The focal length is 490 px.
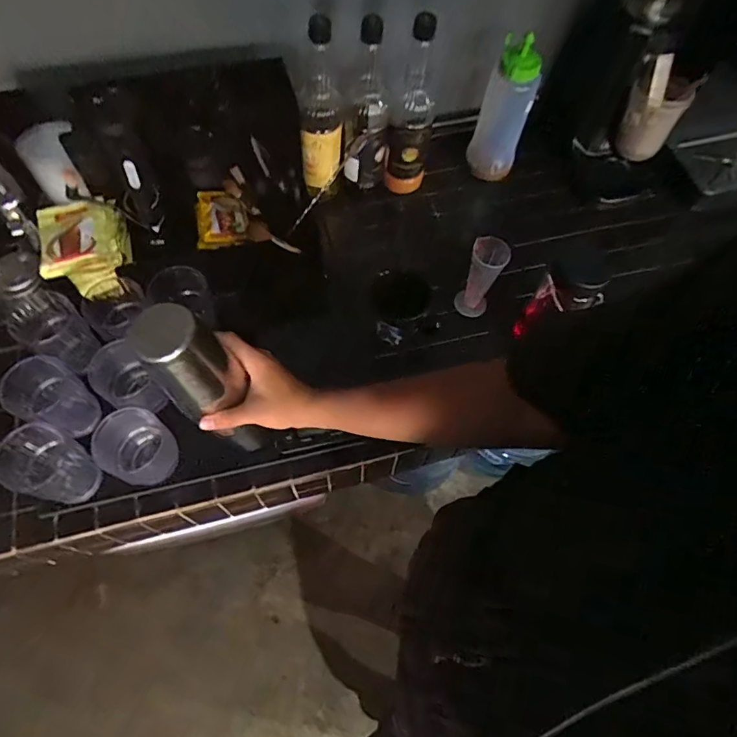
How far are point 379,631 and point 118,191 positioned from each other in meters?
1.262

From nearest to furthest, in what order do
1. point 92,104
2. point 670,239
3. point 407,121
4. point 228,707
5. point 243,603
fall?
point 92,104
point 407,121
point 670,239
point 228,707
point 243,603

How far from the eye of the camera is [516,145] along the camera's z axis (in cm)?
97.0

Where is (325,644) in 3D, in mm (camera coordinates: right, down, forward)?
(-121, 767, 1337)

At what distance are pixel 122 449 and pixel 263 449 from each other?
0.187 metres

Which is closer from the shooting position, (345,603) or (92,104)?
(92,104)

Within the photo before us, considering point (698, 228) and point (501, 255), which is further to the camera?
point (698, 228)

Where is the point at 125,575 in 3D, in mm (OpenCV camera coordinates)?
(-700, 595, 1374)

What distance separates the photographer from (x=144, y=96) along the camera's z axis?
0.687 meters

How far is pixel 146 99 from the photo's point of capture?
68.9 centimetres

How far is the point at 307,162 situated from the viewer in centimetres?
80.0

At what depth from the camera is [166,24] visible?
0.743 meters

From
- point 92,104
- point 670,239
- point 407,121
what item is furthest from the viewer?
point 670,239

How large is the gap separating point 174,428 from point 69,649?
116.7cm

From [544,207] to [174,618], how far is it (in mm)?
1391

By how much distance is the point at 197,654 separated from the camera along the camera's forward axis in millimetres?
1281

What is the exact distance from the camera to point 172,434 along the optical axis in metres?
0.630

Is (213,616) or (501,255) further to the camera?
(213,616)

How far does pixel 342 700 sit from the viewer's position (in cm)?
128.6

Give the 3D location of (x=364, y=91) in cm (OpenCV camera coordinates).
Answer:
(-0.6, -43.4, 76.8)

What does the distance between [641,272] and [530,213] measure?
0.235 m

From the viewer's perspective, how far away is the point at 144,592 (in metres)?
1.360

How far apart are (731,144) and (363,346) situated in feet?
2.746
